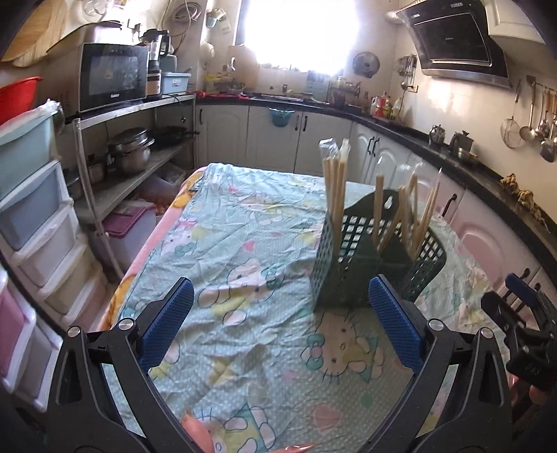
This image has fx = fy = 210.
The dark green slotted utensil basket located at (352, 275) closer than 140 mm to the lens? (yes/no)

No

the depth at the cartoon-print tablecloth located at (244, 244) in mm? Roughly is fine. Leave out the unit.

377

How far into the scene is the spot at (425, 184), counting from the camera in mm? Roughly is fine. Leave out the unit.

742

What's the camera's distance to the spot at (263, 199) in mm? Roughly is fine. Leave out the unit.

511

